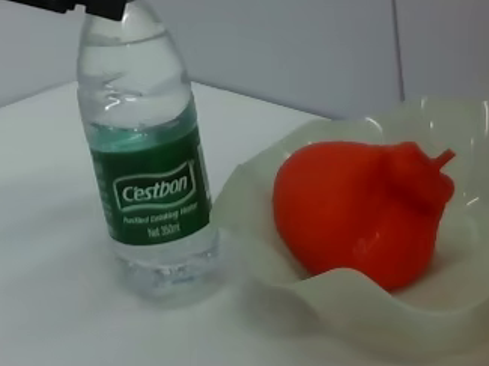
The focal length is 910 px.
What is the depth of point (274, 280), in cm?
41.7
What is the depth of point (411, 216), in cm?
45.1
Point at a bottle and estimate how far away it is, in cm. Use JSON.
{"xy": [137, 107], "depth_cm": 44.4}
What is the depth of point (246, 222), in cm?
46.6
